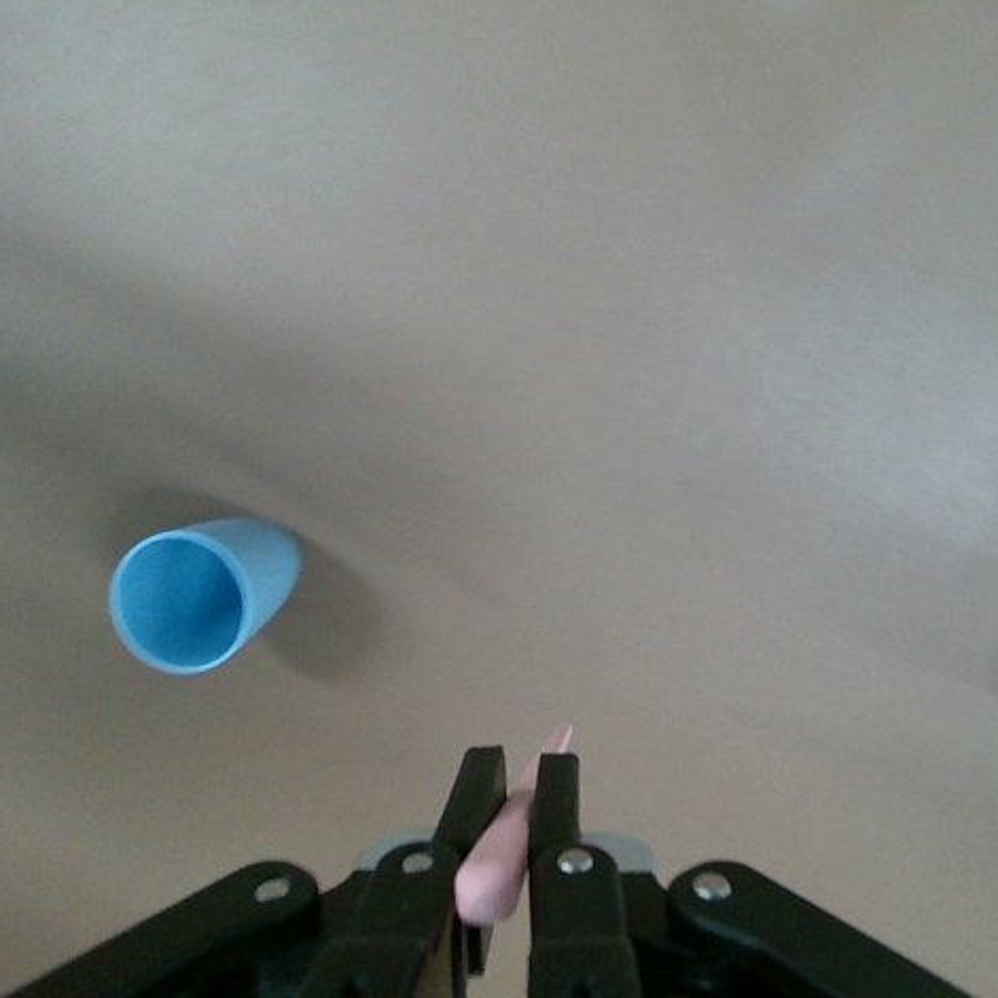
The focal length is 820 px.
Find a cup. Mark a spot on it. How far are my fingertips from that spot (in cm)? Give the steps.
Where the fingertips would meet: pixel (521, 791), depth ≈ 16.4 cm
Cup: pixel (195, 590), depth ≈ 51.2 cm
Ahead = object depth - fingertip depth = 51.2 - 16.4 = 34.8 cm
Right of the fingertips ≈ -22.7 cm
Down from the fingertips ≈ 0.1 cm
Total distance = √(ahead² + right² + down²) = √(34.8² + (-22.7)² + 0.1²) = 41.5 cm
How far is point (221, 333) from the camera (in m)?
0.521
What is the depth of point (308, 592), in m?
0.546
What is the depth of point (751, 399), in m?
0.510
